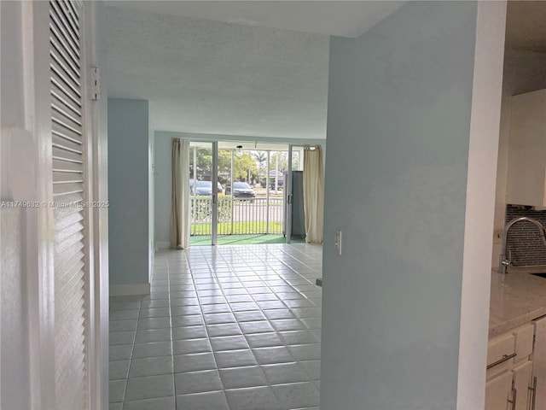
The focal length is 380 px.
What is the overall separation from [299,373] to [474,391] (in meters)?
1.77

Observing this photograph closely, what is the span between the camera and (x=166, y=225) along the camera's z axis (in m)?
7.32

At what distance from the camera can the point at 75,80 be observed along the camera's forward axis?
0.93m

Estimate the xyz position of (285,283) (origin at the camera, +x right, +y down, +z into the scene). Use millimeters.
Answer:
(165, 1043, 5047)

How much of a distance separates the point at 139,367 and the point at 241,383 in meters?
0.79

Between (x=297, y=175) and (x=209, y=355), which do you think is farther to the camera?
(x=297, y=175)

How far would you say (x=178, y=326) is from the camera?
3520 millimetres

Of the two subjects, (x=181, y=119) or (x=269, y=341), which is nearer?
(x=269, y=341)

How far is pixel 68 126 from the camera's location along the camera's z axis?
2.83ft

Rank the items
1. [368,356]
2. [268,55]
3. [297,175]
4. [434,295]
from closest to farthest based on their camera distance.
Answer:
[434,295] → [368,356] → [268,55] → [297,175]

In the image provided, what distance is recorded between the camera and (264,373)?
8.88ft

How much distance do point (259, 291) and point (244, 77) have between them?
257 centimetres

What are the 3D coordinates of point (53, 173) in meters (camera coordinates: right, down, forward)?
(-0.44, -0.06, 0.75)

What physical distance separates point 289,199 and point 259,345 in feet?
16.7

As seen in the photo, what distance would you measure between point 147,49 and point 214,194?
192 inches

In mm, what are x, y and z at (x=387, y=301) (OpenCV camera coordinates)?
(438, 370, 1443)

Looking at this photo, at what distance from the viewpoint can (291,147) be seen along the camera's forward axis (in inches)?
313

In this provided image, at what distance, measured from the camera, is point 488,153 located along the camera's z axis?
1.07 m

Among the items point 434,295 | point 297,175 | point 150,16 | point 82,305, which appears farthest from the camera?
point 297,175

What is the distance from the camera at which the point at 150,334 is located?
335 centimetres

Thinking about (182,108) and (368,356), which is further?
(182,108)

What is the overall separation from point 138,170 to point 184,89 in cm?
120

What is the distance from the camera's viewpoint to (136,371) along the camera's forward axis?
8.86 ft
